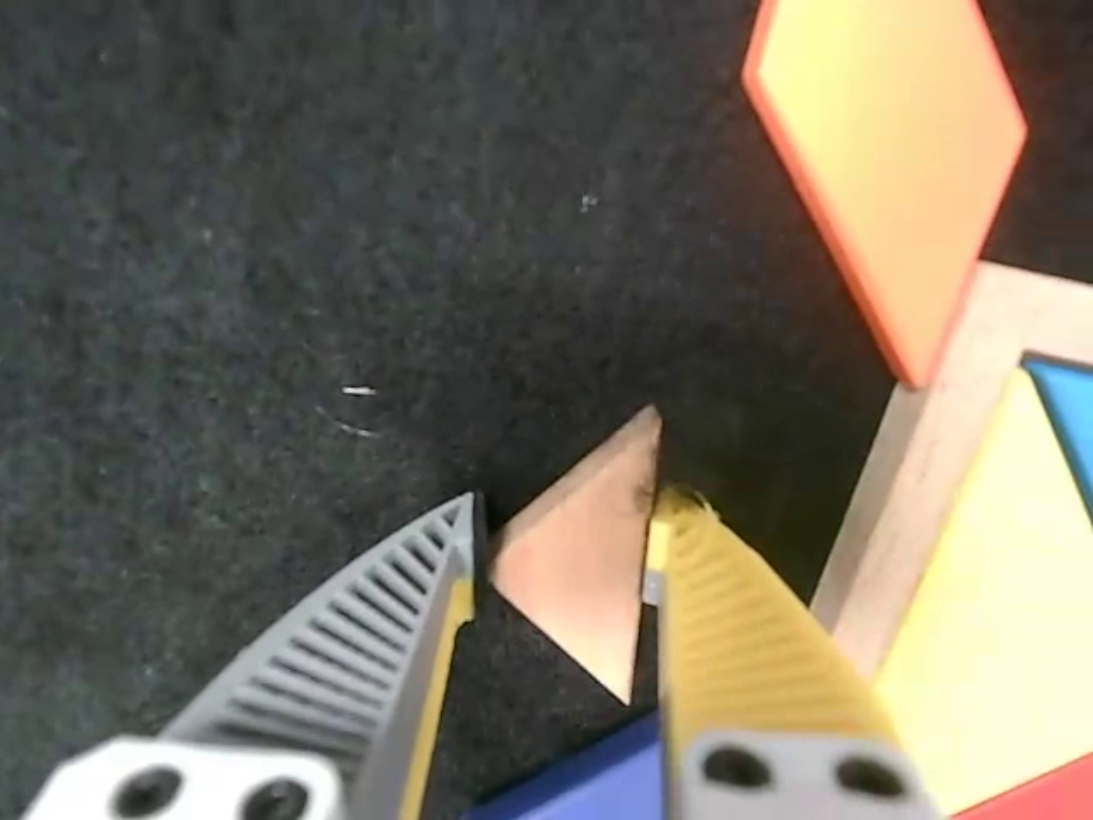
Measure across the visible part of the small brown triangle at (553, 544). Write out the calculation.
True span ≈ 2.1 cm
Opposite edges: (501, 538), (642, 555)
Apparent span = √((642 − 501)² + (555 − 538)²) = 142 px
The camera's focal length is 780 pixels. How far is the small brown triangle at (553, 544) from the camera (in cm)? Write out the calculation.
Depth = focal length × true span / apparent span = 780 × 2.1 / 142 = 11.5 cm
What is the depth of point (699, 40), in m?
0.097
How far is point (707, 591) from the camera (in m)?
0.101
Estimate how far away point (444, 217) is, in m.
0.104
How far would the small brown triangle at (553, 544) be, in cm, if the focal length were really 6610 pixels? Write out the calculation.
Depth = focal length × true span / apparent span = 6610 × 2.1 / 142 = 97.8 cm
